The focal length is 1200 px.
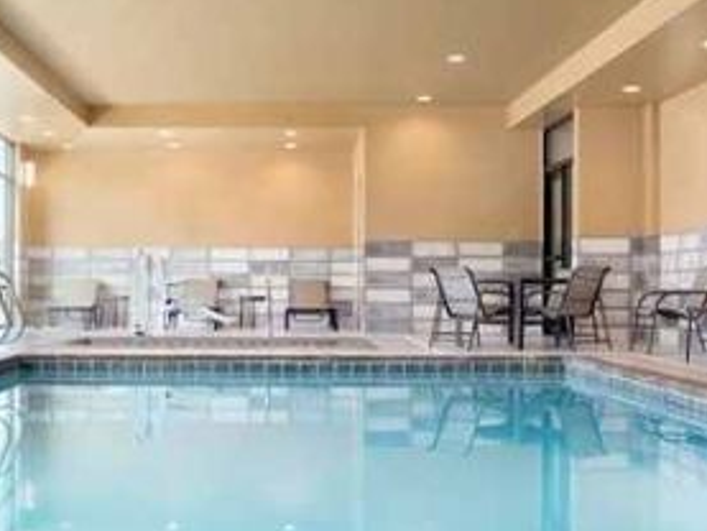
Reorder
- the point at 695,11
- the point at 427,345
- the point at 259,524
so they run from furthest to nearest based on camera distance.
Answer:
the point at 427,345, the point at 695,11, the point at 259,524

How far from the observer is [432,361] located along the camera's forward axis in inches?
331

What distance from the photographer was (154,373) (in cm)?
851

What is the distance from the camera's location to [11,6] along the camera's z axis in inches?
320

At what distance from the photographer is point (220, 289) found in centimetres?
1476

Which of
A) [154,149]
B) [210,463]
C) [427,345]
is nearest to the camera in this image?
[210,463]

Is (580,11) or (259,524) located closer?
(259,524)

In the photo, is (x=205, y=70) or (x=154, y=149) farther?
(x=154, y=149)

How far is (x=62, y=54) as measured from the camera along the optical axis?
9.64m

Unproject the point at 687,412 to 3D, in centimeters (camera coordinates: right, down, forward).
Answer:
(178, 79, 648)

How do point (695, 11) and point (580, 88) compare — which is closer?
point (695, 11)

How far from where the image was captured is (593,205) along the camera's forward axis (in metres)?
10.6

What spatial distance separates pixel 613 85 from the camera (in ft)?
32.0

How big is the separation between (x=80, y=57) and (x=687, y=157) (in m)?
4.99

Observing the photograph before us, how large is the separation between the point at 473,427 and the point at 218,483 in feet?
6.91

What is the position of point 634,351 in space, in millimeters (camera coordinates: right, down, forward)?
(2224, 693, 9669)

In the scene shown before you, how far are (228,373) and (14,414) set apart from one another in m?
2.43

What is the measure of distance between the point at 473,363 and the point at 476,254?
3.60m

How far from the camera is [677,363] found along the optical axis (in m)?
7.97

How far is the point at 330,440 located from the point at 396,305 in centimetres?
690

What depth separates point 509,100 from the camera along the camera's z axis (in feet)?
38.8

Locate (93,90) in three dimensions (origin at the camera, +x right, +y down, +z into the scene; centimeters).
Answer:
(-245, -163, 1124)

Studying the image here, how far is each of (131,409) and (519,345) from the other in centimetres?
413
